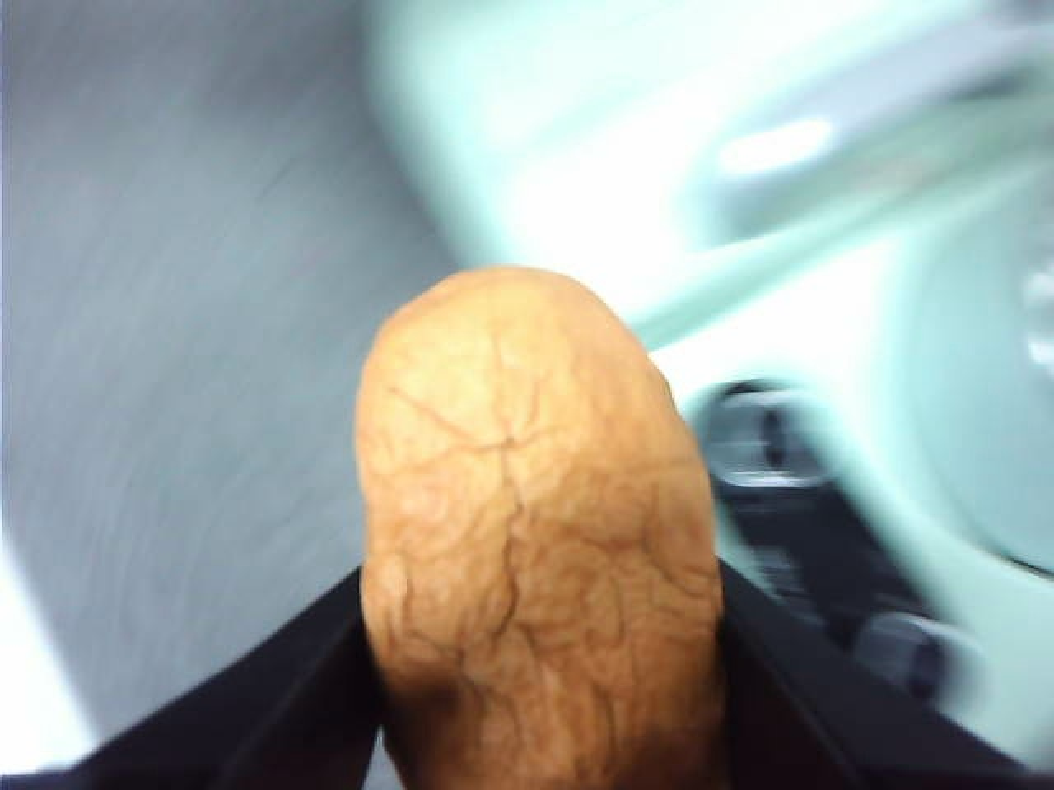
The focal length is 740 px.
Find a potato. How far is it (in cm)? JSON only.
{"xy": [544, 585], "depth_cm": 8.3}
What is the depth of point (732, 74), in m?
0.257
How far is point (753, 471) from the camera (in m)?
0.249
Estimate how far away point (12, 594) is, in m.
0.281
